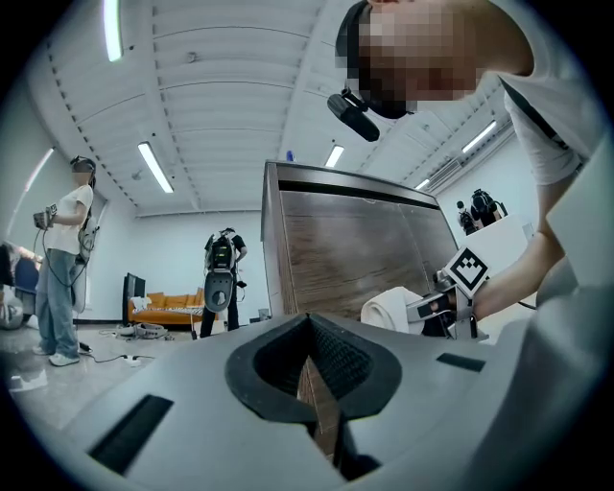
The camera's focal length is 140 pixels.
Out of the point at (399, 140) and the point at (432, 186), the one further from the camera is the point at (432, 186).
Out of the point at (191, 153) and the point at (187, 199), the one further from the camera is the point at (187, 199).
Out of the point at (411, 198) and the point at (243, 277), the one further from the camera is the point at (243, 277).
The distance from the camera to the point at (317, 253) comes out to 0.26 meters.
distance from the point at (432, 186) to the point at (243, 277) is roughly 6.06 meters
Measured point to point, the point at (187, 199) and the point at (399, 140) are 5.07 meters apart.
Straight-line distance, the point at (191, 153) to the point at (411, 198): 3.20 meters.
